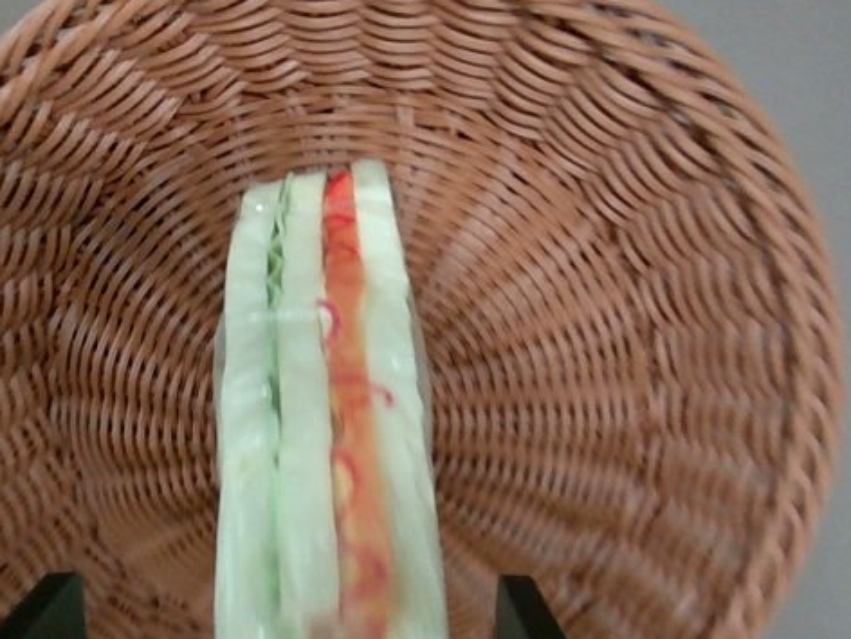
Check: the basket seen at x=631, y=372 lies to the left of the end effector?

No

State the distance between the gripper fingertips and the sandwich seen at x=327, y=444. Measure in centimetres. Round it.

3 cm

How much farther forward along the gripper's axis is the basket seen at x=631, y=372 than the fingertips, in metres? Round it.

0.08 m

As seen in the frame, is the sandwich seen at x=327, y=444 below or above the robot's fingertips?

Above

